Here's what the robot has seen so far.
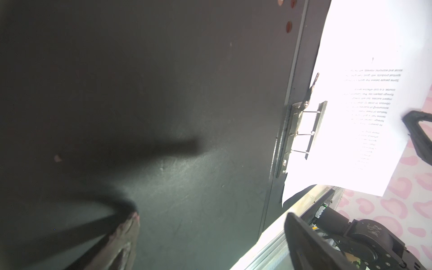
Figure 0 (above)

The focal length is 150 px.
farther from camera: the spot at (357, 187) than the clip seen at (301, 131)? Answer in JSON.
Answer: {"estimate": true}
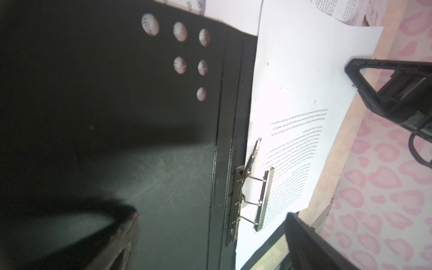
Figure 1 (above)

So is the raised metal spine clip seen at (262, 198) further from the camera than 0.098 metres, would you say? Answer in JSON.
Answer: {"estimate": true}
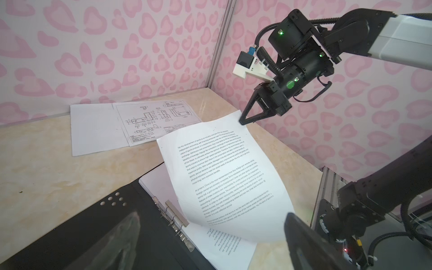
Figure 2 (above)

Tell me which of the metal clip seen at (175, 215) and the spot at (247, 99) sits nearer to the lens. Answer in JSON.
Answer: {"estimate": "metal clip seen at (175, 215)"}
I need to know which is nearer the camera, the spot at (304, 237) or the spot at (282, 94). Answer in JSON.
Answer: {"estimate": "spot at (304, 237)"}
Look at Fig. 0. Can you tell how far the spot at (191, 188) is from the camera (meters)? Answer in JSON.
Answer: {"estimate_m": 0.121}
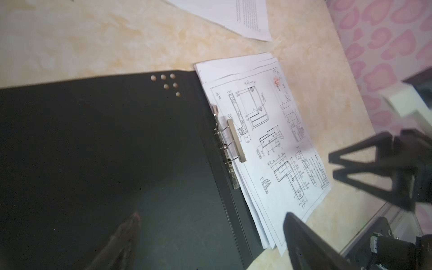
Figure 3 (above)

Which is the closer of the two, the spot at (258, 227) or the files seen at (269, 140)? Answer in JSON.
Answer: {"estimate": "spot at (258, 227)"}
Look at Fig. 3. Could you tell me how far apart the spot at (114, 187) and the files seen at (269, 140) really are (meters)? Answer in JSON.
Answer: {"estimate_m": 0.263}
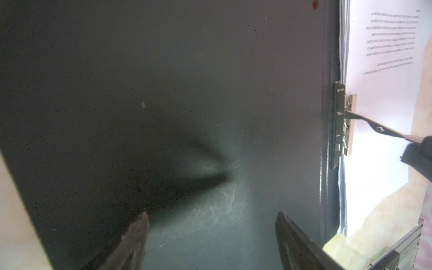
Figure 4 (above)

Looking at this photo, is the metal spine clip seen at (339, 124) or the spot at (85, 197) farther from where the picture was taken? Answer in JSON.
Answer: {"estimate": "metal spine clip seen at (339, 124)"}
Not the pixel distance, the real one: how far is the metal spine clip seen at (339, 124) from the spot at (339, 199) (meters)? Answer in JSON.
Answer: {"estimate_m": 0.099}
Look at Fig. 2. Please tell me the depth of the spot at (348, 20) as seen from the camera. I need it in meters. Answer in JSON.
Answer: {"estimate_m": 0.250}
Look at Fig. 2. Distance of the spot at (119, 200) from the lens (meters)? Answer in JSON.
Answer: {"estimate_m": 0.330}
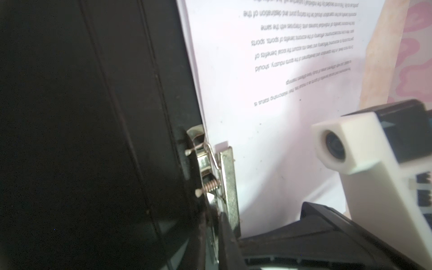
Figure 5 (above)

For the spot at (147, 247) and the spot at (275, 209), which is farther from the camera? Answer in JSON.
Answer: {"estimate": "spot at (275, 209)"}
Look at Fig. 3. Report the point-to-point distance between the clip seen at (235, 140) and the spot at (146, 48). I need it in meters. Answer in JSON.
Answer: {"estimate_m": 0.196}
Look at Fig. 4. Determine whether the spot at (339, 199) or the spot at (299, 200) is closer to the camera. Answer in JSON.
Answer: {"estimate": "spot at (299, 200)"}
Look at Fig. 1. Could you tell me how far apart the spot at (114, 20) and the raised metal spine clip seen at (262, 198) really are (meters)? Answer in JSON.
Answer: {"estimate_m": 0.161}
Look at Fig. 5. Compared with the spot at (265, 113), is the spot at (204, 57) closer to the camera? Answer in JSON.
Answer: {"estimate": true}
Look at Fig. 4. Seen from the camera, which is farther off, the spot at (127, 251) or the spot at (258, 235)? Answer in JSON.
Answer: {"estimate": "spot at (258, 235)"}
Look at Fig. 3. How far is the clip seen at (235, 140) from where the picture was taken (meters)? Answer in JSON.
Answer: {"estimate_m": 0.240}
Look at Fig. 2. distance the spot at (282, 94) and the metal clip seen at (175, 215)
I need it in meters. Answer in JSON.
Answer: {"estimate_m": 0.322}
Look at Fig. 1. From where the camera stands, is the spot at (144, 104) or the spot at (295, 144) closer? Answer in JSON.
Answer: {"estimate": "spot at (144, 104)"}
